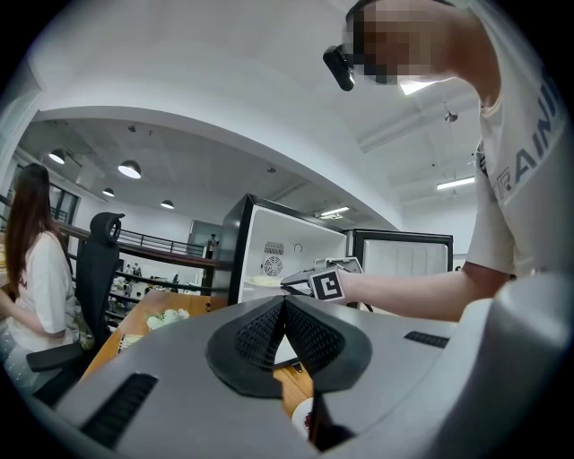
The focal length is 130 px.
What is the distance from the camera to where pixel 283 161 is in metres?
1.445

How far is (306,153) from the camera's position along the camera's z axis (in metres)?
1.545

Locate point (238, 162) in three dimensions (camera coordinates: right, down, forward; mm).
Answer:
(-1019, -1477, 2702)

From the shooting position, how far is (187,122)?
88.6 centimetres

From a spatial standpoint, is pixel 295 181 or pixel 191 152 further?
pixel 295 181

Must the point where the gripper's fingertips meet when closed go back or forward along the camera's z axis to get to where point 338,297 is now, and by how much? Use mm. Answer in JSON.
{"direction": "forward", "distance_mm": 107}

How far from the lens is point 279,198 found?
416.8cm

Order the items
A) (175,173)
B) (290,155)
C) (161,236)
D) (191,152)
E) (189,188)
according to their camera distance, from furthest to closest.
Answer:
1. (161,236)
2. (189,188)
3. (175,173)
4. (191,152)
5. (290,155)

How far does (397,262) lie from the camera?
15.13 inches

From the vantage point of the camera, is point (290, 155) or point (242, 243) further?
point (290, 155)

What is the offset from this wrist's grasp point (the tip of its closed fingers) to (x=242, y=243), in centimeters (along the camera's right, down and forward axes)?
(-9.5, -2.5, 16.2)

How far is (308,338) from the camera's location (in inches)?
2.89

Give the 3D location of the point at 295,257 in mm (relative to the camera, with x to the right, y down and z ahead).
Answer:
(49, 127, 607)

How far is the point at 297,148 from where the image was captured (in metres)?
1.477

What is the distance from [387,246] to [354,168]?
234.4cm

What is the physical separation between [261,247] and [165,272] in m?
5.679

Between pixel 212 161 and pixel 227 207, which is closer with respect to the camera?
pixel 212 161

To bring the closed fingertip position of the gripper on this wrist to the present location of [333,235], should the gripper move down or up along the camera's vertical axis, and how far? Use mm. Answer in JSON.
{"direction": "up", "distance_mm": 34}

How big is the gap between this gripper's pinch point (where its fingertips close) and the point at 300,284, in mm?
231

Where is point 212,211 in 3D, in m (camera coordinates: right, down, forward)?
(-2.783, -0.723, 4.809)

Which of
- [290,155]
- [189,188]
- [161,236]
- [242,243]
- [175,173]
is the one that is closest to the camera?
[242,243]

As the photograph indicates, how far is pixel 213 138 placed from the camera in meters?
1.108

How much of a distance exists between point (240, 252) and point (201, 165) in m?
3.487

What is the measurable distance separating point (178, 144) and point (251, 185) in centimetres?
199.8

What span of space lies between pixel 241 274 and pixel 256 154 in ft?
4.701

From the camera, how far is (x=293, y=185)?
3.450 meters

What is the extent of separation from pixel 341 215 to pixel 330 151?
3019 millimetres
